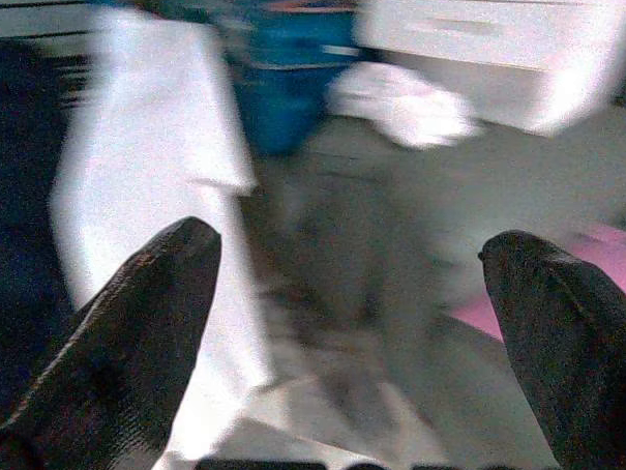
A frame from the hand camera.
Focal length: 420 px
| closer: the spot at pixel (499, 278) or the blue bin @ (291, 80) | spot at pixel (499, 278) |
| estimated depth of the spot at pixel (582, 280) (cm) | 7.1 |
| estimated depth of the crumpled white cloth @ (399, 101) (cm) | 67.1 |
